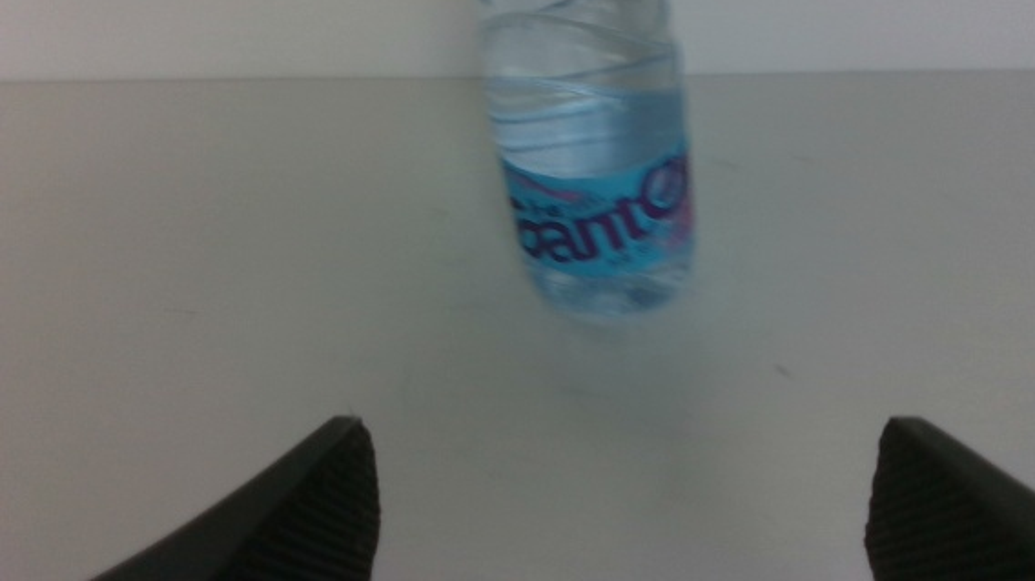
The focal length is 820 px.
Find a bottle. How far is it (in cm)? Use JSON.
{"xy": [580, 55], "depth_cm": 25.4}
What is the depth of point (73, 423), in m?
0.292
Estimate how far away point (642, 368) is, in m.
0.282
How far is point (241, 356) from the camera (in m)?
0.314
